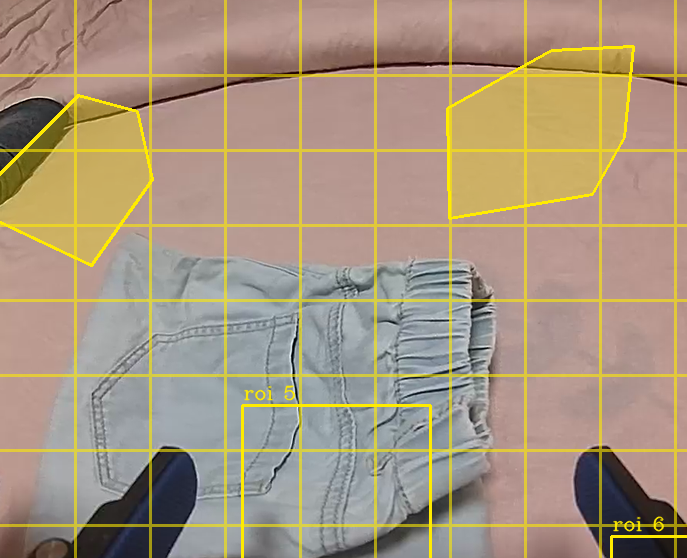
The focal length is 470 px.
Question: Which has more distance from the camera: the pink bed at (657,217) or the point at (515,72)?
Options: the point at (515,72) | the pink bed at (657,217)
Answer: the point at (515,72)

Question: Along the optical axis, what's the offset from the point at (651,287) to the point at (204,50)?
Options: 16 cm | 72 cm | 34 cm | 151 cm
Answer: 34 cm

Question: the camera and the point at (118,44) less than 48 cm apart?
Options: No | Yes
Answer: No

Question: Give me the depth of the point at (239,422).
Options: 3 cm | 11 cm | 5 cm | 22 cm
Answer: 22 cm

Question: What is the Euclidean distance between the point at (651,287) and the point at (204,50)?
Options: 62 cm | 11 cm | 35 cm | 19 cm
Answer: 62 cm

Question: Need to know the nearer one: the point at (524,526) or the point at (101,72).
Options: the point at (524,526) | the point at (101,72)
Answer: the point at (524,526)

